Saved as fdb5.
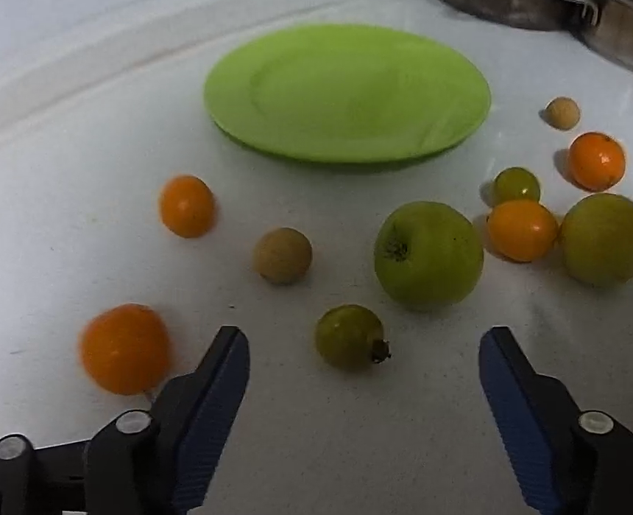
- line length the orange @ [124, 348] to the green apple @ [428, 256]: 13 centimetres
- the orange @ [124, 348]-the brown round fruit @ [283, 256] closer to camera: the orange
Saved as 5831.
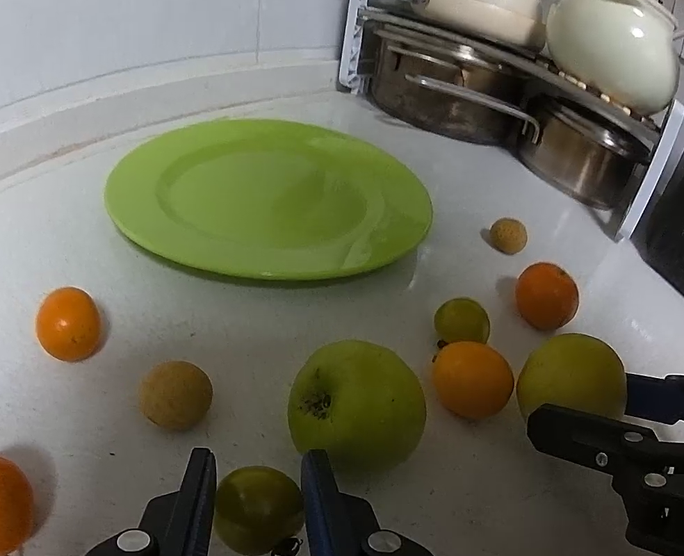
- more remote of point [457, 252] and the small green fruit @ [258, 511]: point [457, 252]
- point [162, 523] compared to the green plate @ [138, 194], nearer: point [162, 523]
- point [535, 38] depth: 42 centimetres
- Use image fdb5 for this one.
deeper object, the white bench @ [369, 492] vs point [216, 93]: point [216, 93]
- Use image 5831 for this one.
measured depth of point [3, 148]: 28 centimetres
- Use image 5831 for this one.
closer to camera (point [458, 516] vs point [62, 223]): point [458, 516]
